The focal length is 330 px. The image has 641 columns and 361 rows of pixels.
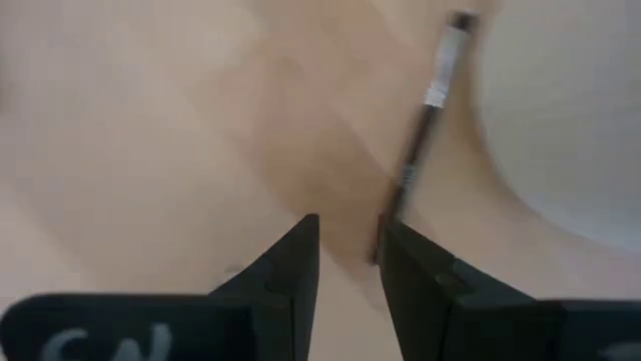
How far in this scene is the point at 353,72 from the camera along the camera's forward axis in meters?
0.150

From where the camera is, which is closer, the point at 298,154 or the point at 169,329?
the point at 169,329

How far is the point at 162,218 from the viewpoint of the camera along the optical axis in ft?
0.478

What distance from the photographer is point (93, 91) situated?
14.2cm

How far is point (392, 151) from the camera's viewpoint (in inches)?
6.06

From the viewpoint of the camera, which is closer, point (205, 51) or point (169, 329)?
point (169, 329)

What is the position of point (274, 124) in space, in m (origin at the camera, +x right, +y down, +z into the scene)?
(-0.020, -0.025, 0.148)

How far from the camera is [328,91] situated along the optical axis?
0.489 ft

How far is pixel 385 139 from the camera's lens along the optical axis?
153 millimetres

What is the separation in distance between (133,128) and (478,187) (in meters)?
0.162

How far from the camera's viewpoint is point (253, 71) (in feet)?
0.479

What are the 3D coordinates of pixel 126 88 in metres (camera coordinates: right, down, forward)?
(-0.085, -0.040, 0.143)

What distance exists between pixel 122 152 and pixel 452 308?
0.143 m

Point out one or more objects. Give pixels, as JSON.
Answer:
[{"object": "brush", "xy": [426, 110]}]

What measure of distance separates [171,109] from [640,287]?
24.5cm

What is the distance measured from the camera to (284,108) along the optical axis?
0.148m

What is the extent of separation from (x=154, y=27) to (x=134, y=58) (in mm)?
16
